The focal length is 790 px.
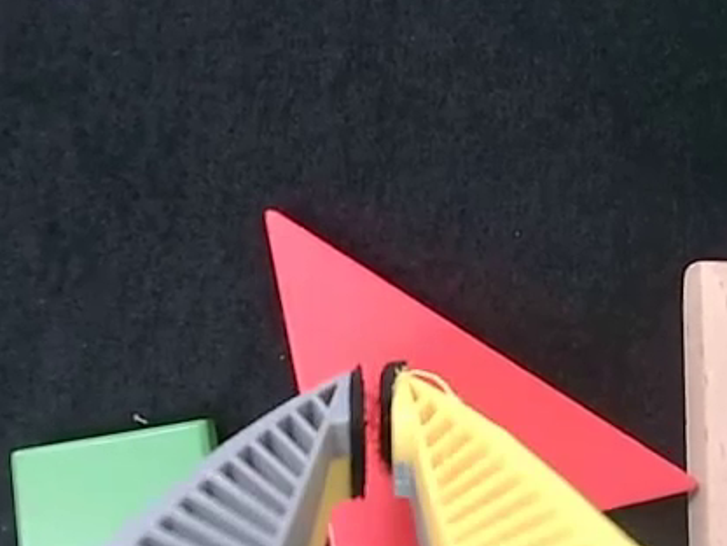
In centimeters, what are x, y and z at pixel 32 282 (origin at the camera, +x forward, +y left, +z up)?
(15.4, 6.3, -0.2)

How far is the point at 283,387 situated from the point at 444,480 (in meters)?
0.053

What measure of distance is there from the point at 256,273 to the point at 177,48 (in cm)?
4.9

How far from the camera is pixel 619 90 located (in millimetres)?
158

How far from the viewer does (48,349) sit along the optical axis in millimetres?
152

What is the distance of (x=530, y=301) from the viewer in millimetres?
152

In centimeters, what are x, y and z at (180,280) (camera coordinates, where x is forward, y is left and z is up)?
(15.4, 3.5, -0.2)

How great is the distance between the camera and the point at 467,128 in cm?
15.7

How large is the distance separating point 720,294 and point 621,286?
18mm

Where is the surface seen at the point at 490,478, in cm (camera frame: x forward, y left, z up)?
(10.2, -1.6, -2.7)

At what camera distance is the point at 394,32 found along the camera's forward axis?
0.527ft

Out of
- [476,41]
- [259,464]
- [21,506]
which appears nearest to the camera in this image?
[259,464]

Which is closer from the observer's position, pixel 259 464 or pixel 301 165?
pixel 259 464

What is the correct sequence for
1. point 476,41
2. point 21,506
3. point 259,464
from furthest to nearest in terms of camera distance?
point 476,41 > point 21,506 > point 259,464

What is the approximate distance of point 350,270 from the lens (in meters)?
0.144

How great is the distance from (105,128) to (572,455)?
0.355 ft

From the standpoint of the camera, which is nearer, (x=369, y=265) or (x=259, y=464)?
(x=259, y=464)

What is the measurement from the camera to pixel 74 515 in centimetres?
13.8

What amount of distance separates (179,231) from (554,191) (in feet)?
0.242

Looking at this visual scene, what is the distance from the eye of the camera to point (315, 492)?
0.350ft

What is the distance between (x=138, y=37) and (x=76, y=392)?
7.1 centimetres

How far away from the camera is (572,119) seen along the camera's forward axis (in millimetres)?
157
